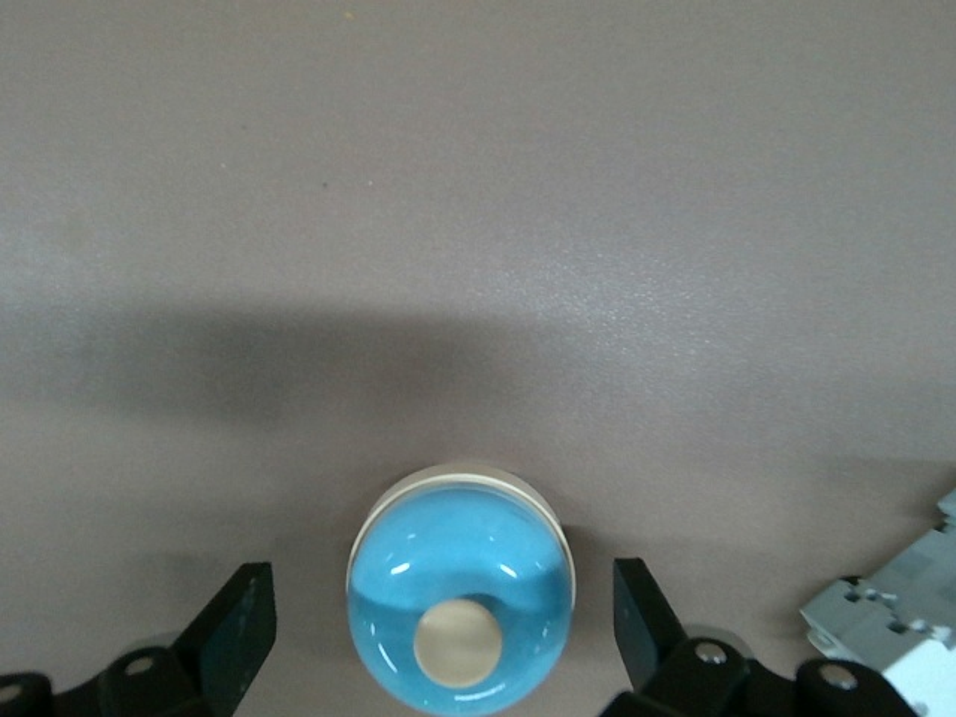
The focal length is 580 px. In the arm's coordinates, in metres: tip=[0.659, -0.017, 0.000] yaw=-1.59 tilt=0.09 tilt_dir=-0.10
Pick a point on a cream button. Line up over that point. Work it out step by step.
Cream button: at (460, 608)
Going straight down, the gripper lands at: (443, 571)
Gap right in the picture ≈ 0.006 m
Gap up in the picture ≈ 0.004 m
Picture right, in the arm's axes = (cos(yaw), sin(yaw)) = (cos(-1.59), sin(-1.59)) = (-0.019, -1.000)
Picture up, in the arm's axes = (-sin(yaw), cos(yaw)) = (1.000, -0.019)
Move = gap right × picture right + gap up × picture up = 0.006 × (-0.019, -1.000) + 0.004 × (1.000, -0.019) = (0.004, -0.006) m
Target = tip + move = (0.659, -0.017) + (0.004, -0.006) = (0.663, -0.023) m
Distance to move = √(0.004² + (-0.006)²) = 0.007 m
Lined up to begin with (within 0.02 m)? 0.007 < 0.02, so yes
